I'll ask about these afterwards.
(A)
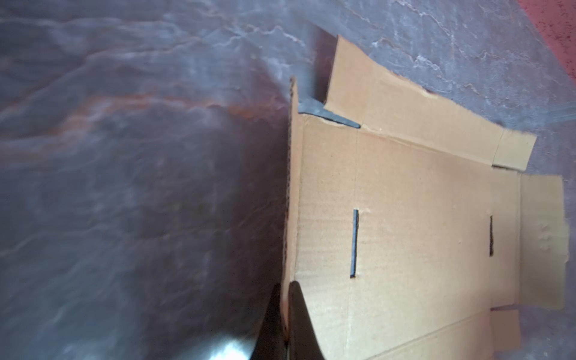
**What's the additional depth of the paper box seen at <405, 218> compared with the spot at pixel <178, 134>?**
Close to 2.4 inches.

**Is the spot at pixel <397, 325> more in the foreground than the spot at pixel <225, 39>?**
nope

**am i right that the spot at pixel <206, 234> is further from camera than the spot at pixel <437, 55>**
nope

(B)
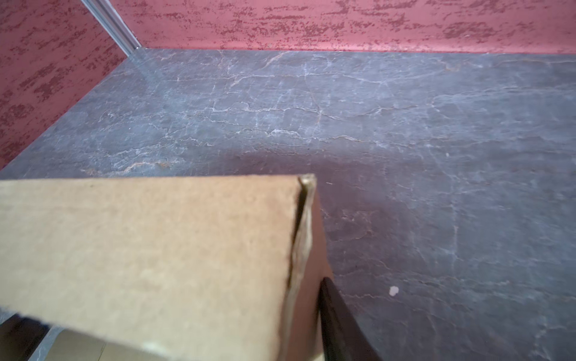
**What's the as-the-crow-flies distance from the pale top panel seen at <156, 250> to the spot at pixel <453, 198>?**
roughly 8.5 inches

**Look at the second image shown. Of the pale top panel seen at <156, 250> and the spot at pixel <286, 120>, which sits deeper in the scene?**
The spot at pixel <286, 120>, it's more distant.

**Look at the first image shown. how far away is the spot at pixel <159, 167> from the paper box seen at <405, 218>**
Estimated: 6.2 inches.

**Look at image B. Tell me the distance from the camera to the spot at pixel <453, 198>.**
Depth: 6.8 inches.

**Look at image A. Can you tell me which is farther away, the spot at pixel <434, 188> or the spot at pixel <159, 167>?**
The spot at pixel <434, 188> is further.

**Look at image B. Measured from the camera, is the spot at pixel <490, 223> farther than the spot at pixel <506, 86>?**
nope

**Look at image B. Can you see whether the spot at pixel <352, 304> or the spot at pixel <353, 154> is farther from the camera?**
The spot at pixel <353, 154> lies farther out.

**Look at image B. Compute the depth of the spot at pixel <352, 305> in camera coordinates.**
Roughly 6.0 inches from the viewpoint.

